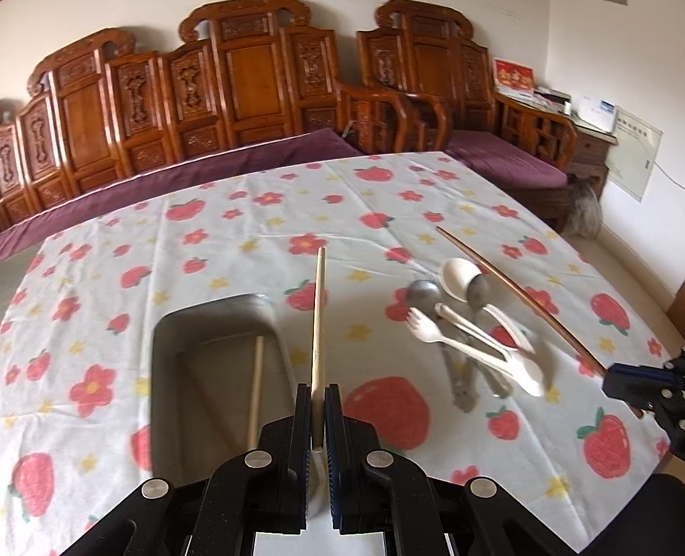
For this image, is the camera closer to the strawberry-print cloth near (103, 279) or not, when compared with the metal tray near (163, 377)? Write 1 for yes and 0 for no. 0
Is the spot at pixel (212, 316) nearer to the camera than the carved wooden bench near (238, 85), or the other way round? The spot at pixel (212, 316).
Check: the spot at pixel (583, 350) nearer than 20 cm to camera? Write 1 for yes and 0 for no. 0
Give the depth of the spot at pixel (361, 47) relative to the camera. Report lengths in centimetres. Around 117.0 cm.
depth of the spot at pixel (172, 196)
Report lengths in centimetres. Around 62.7 cm.
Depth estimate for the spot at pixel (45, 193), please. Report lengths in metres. Around 0.960 m.
